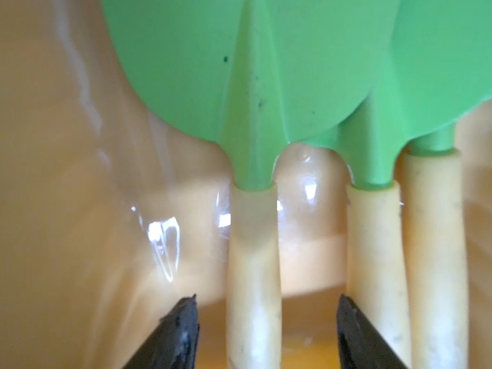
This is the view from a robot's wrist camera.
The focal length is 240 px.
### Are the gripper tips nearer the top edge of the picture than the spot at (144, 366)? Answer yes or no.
Yes.

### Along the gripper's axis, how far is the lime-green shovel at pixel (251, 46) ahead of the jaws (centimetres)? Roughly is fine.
The lime-green shovel at pixel (251, 46) lies ahead of the gripper tips, along the gripper axis, by 1cm.

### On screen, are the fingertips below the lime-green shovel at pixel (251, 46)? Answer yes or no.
Yes.

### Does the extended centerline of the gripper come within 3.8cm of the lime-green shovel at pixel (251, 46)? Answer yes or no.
no

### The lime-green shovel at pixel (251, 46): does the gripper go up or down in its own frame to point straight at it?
In the gripper's own frame, pointing straight at the lime-green shovel at pixel (251, 46) requires the gripper to move up.

